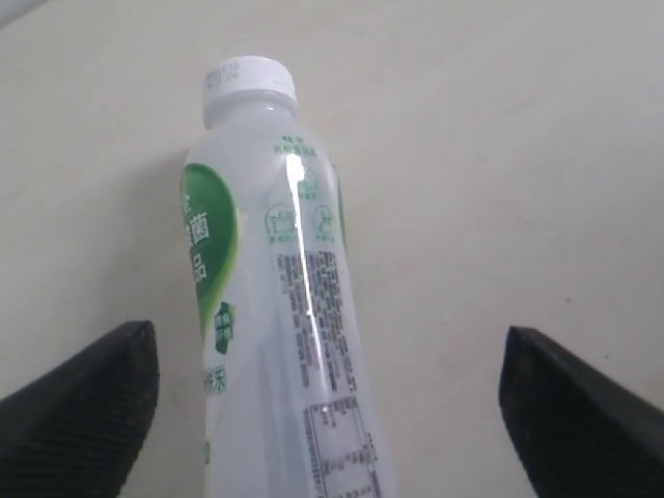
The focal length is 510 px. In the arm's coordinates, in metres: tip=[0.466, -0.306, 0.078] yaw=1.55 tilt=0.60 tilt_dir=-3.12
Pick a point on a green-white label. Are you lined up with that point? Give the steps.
Green-white label: at (281, 292)
Spot straight below the gripper: (338, 359)
Error right in the picture ≈ -0.019 m
Error up in the picture ≈ 0.022 m
Picture right, in the arm's axes = (cos(yaw), sin(yaw)) = (cos(1.55), sin(1.55)) = (0.021, 1.000)
Picture up, in the arm's axes = (-sin(yaw), cos(yaw)) = (-1.000, 0.021)
Move = error right × picture right + error up × picture up = -0.019 × (0.021, 1.000) + 0.022 × (-1.000, 0.021) = (-0.022, -0.019) m
New position = tip + move = (0.466, -0.306) + (-0.022, -0.019) = (0.444, -0.325) m
Distance to move = √((-0.022)² + (-0.019)²) = 0.029 m
Lined up (within 0.02 m)? 0.029 ≥ 0.02, so no
